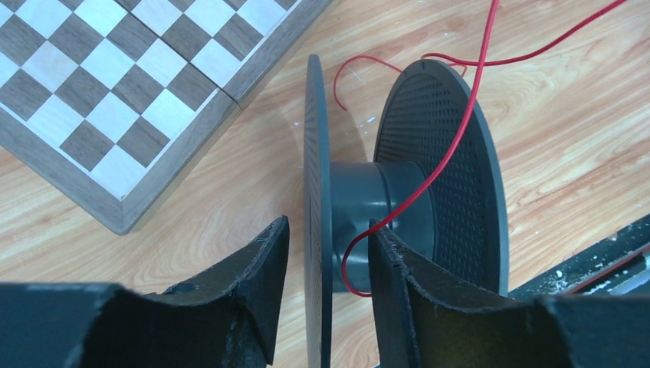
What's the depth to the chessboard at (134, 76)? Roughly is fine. approximately 0.27 m
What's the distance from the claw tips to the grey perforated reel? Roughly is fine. approximately 0.04 m
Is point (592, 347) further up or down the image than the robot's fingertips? down
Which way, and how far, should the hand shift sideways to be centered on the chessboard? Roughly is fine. 0.16 m to the left
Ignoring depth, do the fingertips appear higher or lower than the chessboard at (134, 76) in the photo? lower
